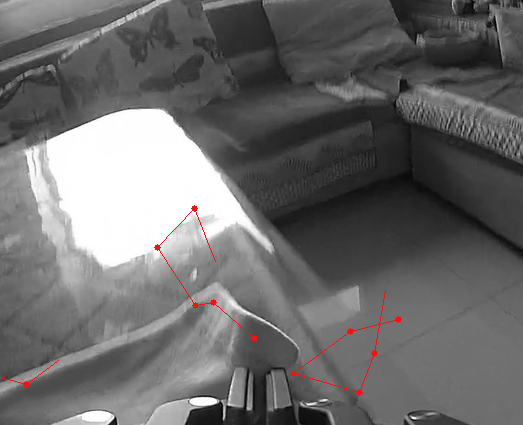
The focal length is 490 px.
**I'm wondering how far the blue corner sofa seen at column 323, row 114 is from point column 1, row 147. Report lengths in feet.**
3.6

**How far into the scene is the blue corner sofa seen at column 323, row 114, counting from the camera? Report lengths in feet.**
4.9

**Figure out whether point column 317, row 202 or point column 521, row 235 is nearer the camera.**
point column 521, row 235

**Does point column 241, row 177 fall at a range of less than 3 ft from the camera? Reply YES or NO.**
NO.

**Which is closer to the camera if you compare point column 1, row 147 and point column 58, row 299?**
point column 58, row 299

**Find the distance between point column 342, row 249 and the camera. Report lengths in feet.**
4.8

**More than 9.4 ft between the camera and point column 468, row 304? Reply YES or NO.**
NO.

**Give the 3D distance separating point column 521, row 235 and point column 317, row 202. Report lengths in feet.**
2.2

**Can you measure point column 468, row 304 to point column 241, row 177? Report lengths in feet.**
2.4

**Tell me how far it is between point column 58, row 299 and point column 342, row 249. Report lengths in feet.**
4.1

